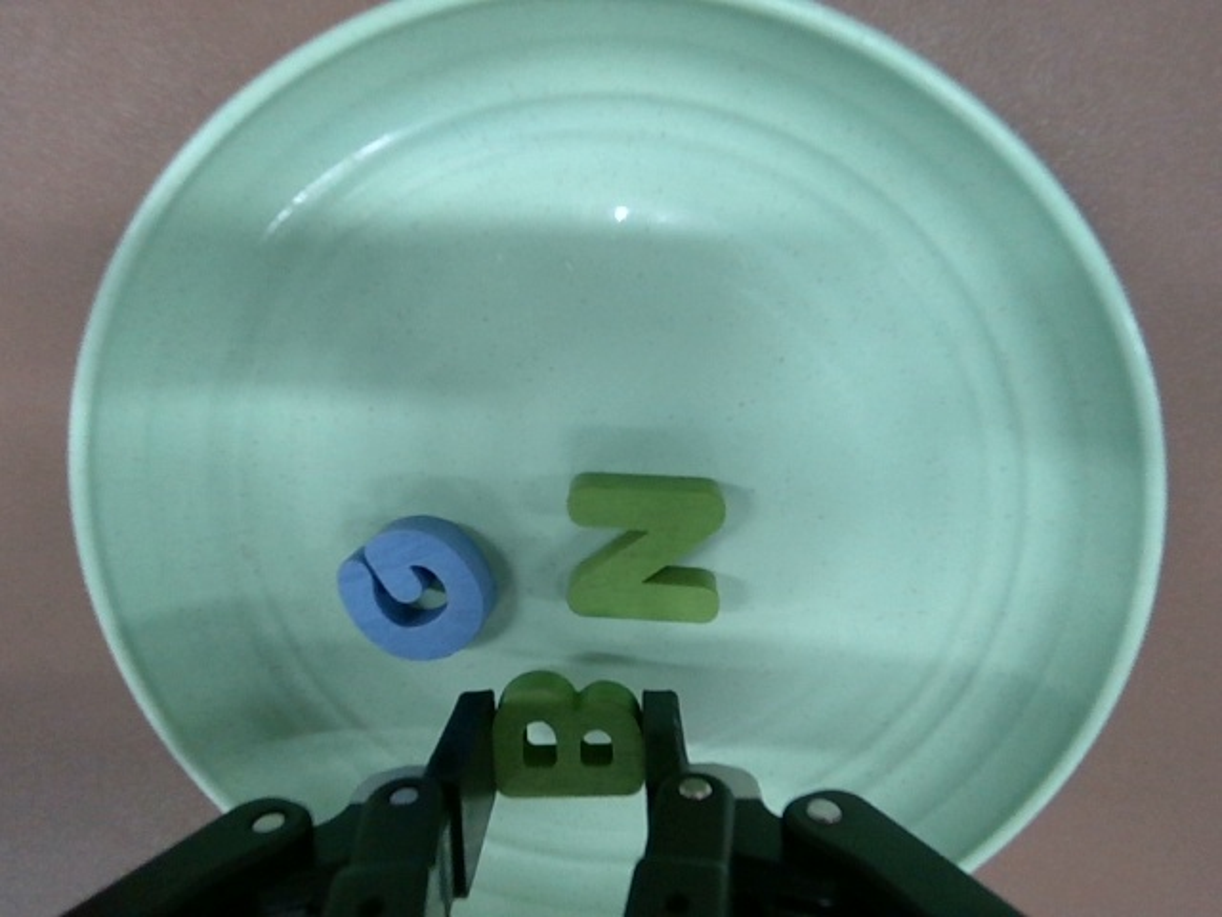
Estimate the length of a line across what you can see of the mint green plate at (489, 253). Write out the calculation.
Physical span ≈ 18.5 cm
Opposite edges: (79, 373), (1162, 455)
Span in the image = √((1162 - 79)² + (455 - 373)²) = 1086 px
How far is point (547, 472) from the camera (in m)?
0.153
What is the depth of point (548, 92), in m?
0.125
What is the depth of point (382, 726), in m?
0.173
